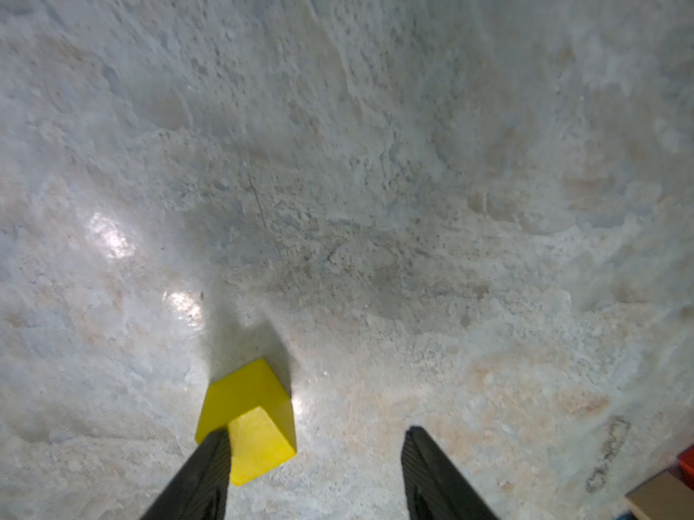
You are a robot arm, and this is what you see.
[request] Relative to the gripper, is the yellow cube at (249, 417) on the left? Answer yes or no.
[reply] Yes
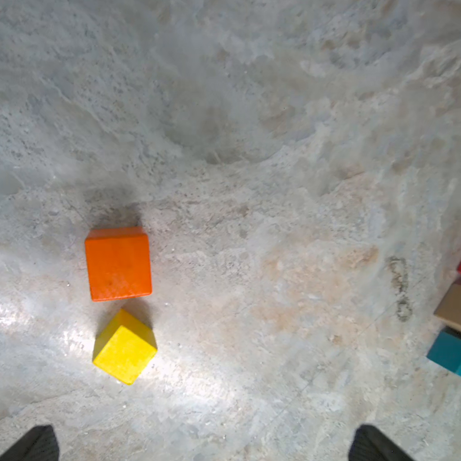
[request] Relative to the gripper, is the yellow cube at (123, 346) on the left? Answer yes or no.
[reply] Yes
